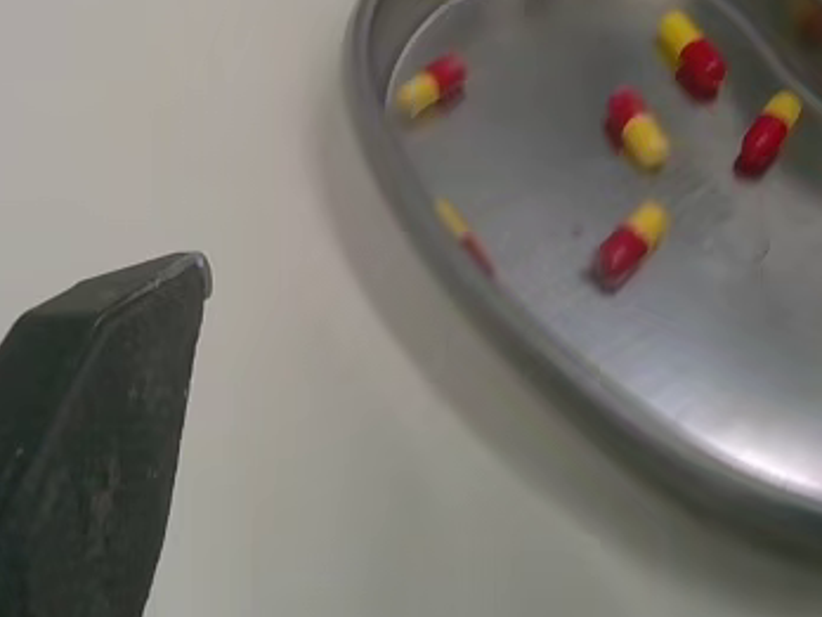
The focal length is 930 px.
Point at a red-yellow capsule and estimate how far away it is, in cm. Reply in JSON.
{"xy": [634, 239], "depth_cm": 18.4}
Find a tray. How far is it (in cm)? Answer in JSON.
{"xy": [723, 365], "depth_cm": 17.2}
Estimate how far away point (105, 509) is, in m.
0.07
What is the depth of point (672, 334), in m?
0.18
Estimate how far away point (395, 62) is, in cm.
21.6
